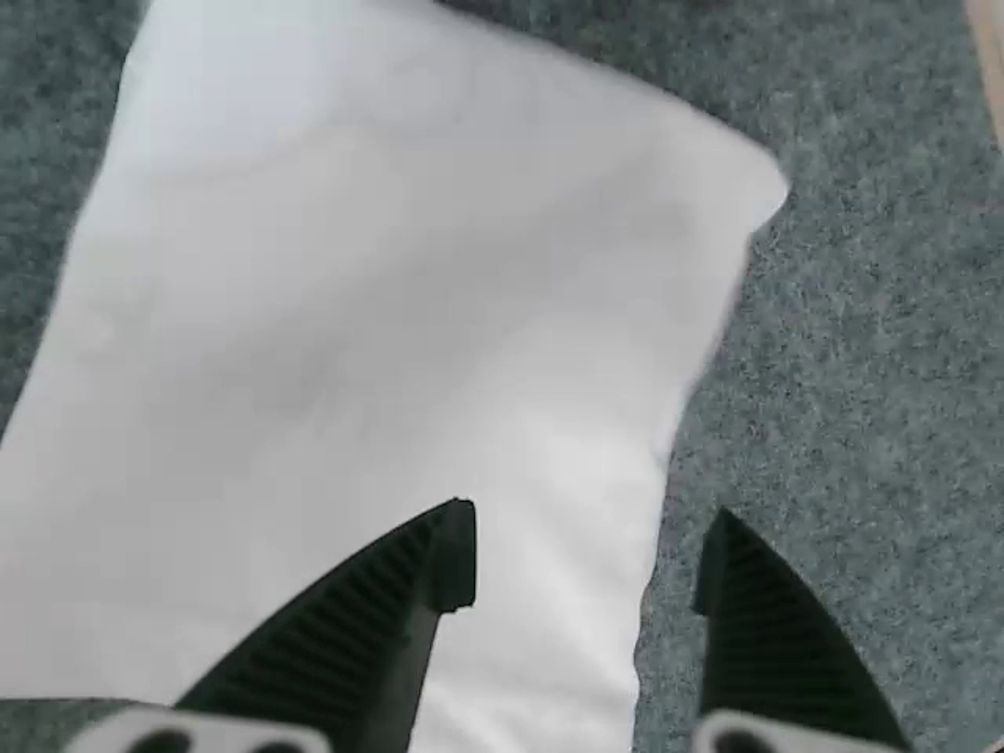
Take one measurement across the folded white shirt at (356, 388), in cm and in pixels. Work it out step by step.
Physical size ≈ 15.7 cm
Edge pixels: (56, 304), (666, 475)
Size in pixels = √((666 − 56)² + (475 − 304)²) = 634 px
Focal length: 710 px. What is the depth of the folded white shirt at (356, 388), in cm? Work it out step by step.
Distance from the camera = focal length × physical size / size in pixels = 710 × 15.7 / 634 = 17.6 cm
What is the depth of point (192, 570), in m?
0.171
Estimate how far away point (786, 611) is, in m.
0.094
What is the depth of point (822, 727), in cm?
7.6
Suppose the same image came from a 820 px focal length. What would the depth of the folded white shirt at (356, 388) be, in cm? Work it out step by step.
Distance from the camera = focal length × physical size / size in pixels = 820 × 15.7 / 634 = 20.3 cm
